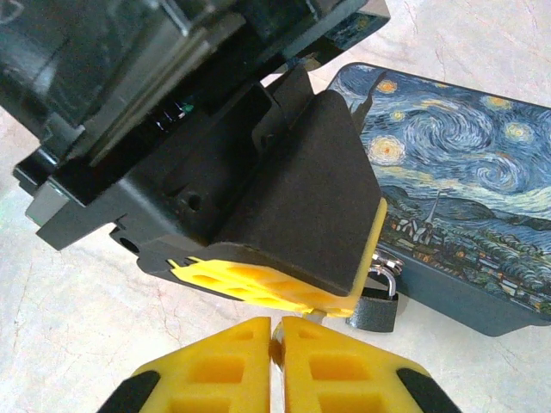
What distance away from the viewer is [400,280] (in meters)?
0.219

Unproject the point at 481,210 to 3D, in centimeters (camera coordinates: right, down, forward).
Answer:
(11.4, 0.1, 18.3)

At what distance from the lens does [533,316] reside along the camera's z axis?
15.7cm

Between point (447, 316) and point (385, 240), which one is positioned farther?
point (447, 316)

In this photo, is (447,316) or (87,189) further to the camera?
(447,316)

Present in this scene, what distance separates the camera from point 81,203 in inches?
2.66

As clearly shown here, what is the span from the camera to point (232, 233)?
0.065 m

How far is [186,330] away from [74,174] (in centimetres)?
21.8

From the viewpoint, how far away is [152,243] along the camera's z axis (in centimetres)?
7.3

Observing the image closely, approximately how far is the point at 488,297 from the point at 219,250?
6.17 inches

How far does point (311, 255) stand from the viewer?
0.241ft

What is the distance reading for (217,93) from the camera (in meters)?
0.069

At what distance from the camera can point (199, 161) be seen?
2.68 inches

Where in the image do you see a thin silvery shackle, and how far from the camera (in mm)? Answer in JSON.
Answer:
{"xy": [392, 280], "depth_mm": 208}

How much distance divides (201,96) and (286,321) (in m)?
0.057

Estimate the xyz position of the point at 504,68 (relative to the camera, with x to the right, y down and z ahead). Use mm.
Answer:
(222, -132, 318)

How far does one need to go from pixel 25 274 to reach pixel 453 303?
1.169 feet

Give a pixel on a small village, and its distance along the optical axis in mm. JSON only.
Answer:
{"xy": [460, 249], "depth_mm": 175}

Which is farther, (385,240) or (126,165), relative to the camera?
(385,240)
